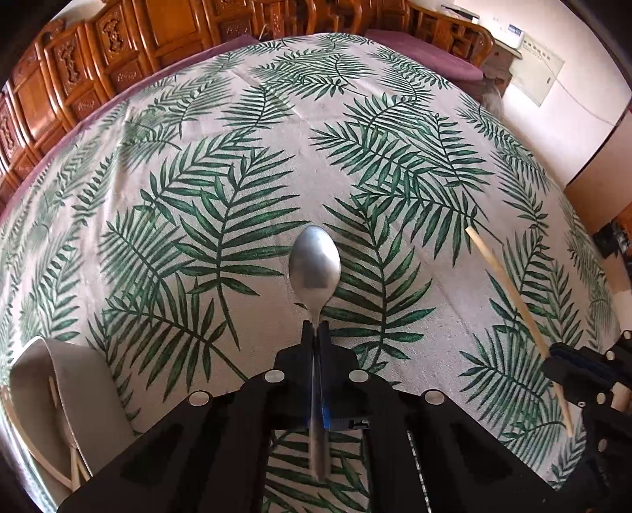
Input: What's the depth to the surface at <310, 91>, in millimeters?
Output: 224 mm
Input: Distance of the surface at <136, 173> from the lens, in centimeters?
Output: 17.8 cm
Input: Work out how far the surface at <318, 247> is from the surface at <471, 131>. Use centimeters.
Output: 25.2 cm
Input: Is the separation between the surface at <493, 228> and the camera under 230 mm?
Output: yes
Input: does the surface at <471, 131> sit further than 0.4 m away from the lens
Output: no
